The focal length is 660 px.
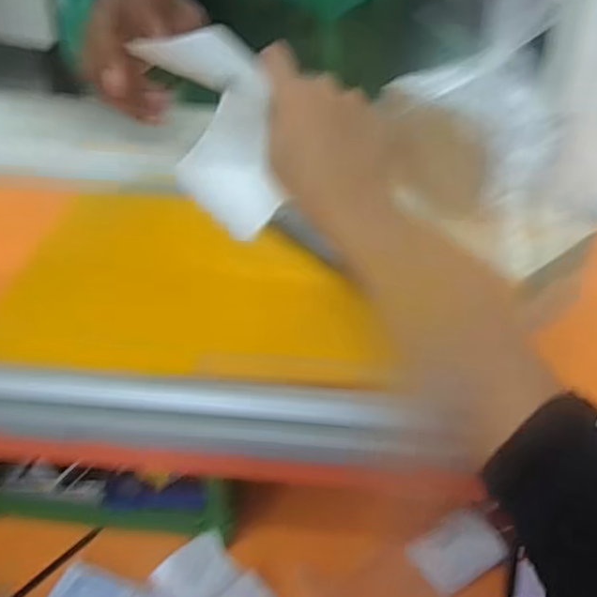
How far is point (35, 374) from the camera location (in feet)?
1.728

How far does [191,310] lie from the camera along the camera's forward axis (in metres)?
0.593

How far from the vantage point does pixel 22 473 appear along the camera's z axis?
0.726 m

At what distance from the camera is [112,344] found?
56.5cm

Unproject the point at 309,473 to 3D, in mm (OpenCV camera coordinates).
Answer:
(11, 183, 676)

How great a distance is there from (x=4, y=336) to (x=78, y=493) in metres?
0.251

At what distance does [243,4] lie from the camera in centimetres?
93.7

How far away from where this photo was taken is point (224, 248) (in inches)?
23.27

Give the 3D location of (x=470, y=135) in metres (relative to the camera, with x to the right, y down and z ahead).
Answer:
(0.118, -0.111, 0.457)

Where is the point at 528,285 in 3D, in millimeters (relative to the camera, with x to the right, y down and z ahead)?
(165, -9, 469)

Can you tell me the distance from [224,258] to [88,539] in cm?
38.4

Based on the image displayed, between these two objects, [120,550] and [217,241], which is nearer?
[217,241]

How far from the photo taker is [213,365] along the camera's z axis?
61.7 cm

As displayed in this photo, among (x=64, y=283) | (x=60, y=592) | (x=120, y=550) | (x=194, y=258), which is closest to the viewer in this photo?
(x=64, y=283)

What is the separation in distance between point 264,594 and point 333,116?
48.6cm

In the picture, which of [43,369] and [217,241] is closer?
[43,369]

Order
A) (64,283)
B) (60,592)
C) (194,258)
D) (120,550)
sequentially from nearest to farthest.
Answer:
(64,283) → (194,258) → (60,592) → (120,550)

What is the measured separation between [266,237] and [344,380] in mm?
165

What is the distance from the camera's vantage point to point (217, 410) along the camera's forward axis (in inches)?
24.88

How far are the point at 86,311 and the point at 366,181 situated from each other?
0.263m

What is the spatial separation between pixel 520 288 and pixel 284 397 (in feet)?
0.897

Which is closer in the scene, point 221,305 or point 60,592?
point 221,305

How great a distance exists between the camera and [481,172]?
45.8cm
